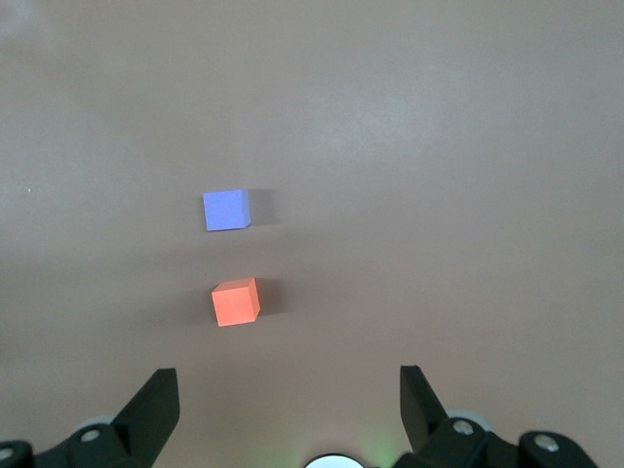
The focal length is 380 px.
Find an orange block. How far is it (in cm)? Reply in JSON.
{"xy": [235, 297], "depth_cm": 61.6}
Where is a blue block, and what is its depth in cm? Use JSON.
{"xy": [226, 209], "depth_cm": 59.2}
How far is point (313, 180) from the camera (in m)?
0.645
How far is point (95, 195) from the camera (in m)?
0.656
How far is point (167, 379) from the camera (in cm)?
14.4
